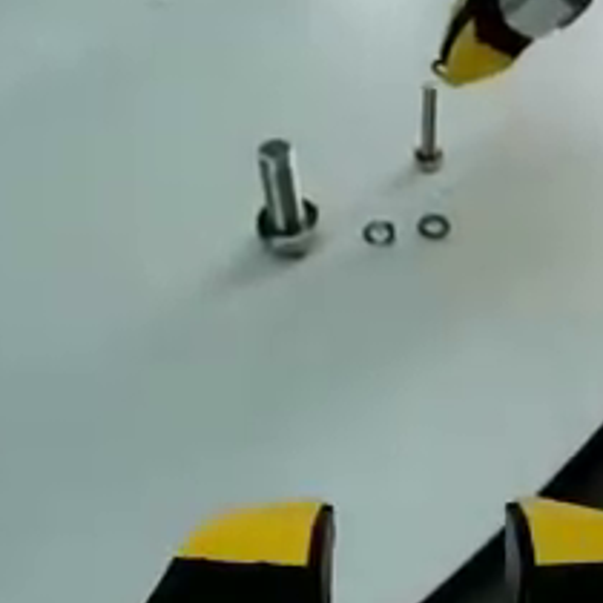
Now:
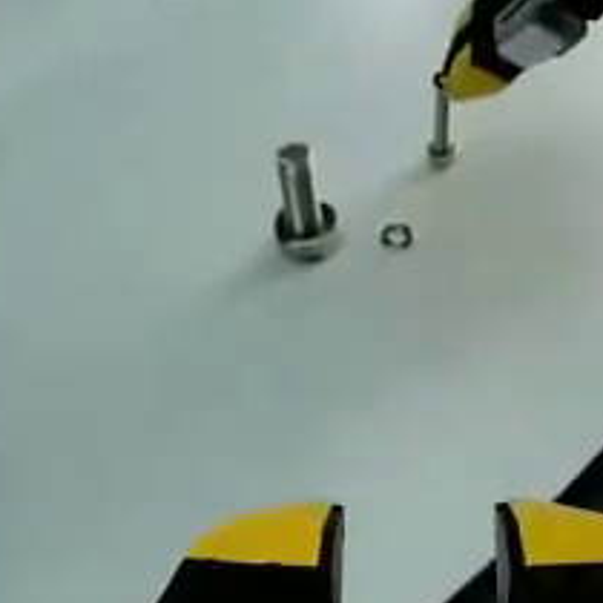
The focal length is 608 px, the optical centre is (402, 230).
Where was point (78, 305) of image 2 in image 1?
[64, 302]
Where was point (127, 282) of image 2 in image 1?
[112, 279]
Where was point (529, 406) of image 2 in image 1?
[511, 402]
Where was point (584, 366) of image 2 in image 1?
[567, 362]
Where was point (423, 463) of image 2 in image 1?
[404, 459]
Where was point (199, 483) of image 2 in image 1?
[182, 479]
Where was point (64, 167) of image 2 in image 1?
[51, 165]
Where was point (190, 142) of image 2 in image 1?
[176, 139]
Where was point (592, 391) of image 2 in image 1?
[575, 388]
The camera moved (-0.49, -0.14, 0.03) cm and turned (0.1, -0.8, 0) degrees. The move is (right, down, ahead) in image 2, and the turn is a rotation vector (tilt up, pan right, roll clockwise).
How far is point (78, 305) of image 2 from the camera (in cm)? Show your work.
Same point in image 1: (64, 302)
Lens distortion: too large to triangulate
Depth by eye ~ 32.6 cm
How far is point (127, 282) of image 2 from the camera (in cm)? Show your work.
Same point in image 1: (112, 279)
Lens distortion: too large to triangulate
Depth by eye ~ 33.9 cm
